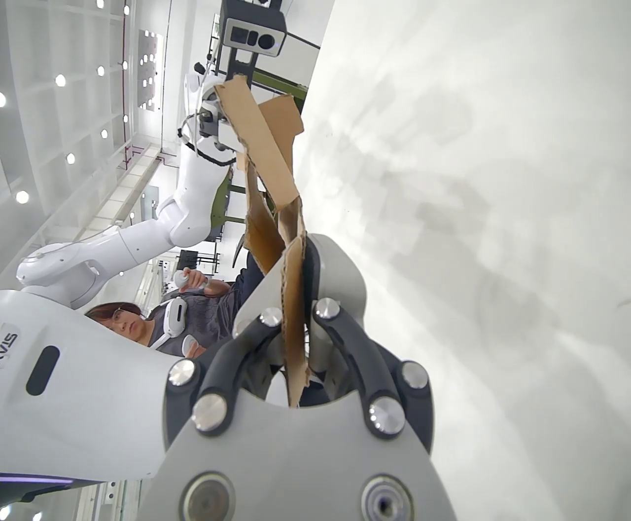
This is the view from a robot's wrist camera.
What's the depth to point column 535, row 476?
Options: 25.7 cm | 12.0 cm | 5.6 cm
12.0 cm
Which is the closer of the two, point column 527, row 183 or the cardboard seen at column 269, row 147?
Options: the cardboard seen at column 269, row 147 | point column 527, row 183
the cardboard seen at column 269, row 147
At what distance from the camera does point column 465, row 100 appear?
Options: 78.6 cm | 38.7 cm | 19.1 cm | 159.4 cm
19.1 cm
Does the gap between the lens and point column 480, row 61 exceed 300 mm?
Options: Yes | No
No
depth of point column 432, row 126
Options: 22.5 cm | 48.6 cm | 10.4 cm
22.5 cm
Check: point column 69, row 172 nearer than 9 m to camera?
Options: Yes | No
Yes
